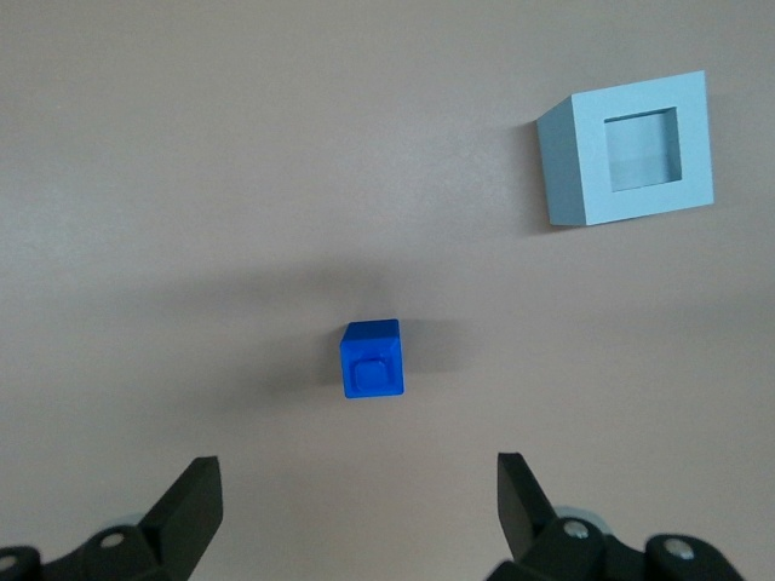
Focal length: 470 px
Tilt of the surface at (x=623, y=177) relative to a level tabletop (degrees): 1 degree
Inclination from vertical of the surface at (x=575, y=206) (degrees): 2 degrees
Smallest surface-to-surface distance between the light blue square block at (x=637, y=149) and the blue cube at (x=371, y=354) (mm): 150 mm
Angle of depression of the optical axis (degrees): 82 degrees
